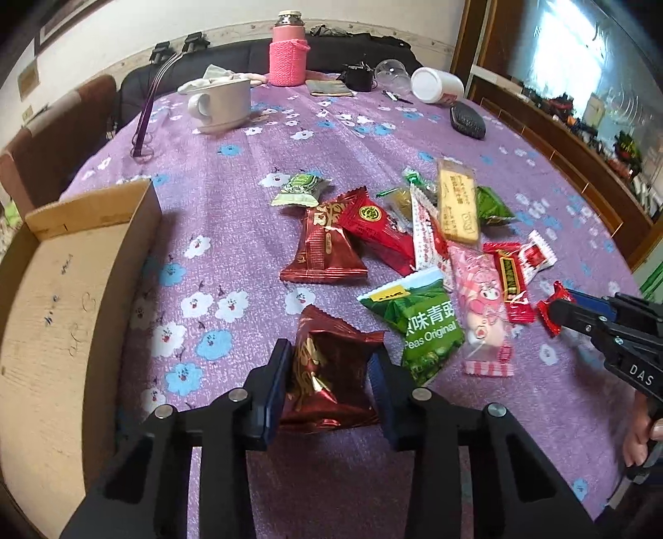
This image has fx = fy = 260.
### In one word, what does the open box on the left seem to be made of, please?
Cardboard

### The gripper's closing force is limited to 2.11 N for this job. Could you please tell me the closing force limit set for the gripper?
2.11 N

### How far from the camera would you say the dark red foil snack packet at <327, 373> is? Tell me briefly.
It's 10.5cm away.

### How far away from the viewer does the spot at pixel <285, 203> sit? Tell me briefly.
It's 17.4cm away.

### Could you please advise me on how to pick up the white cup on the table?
Please grip it gently by its handle or sides and keep it upright in case there is something inside.

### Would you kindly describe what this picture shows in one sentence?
Black gripper jaws reach towards assorted snack packets on a purple floral tablecloth, with an open box on the left, a cup and bottle further back, and another gripper held by a hand on the right.

